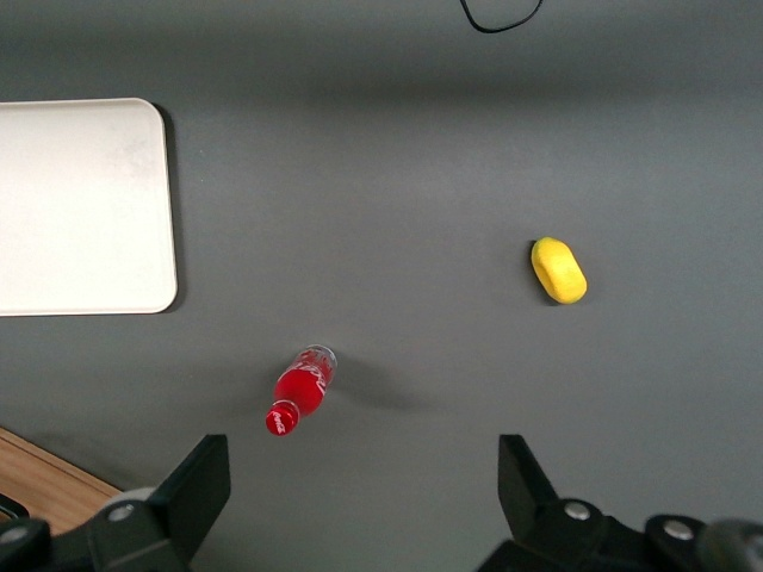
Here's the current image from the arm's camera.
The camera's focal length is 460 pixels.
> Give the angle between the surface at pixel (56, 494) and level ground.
90 degrees
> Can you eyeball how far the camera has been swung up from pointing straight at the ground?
7 degrees
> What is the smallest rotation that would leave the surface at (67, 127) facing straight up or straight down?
1 degree
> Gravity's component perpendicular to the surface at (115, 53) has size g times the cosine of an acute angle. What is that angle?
0 degrees
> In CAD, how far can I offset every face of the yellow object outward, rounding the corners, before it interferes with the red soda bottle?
11 in
